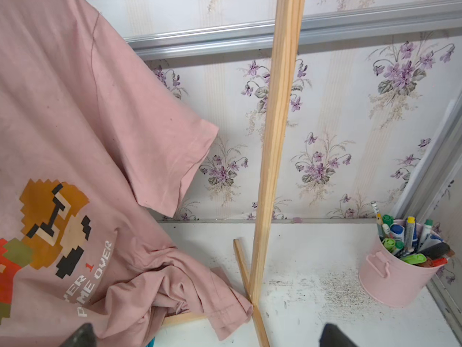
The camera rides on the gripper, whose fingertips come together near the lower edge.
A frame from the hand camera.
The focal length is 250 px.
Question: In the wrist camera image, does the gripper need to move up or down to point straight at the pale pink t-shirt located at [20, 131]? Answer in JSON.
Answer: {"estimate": "up"}

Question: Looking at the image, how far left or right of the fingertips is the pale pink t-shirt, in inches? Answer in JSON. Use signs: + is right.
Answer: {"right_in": -8.1}

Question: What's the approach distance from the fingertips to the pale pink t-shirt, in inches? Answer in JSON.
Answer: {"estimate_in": 8.2}

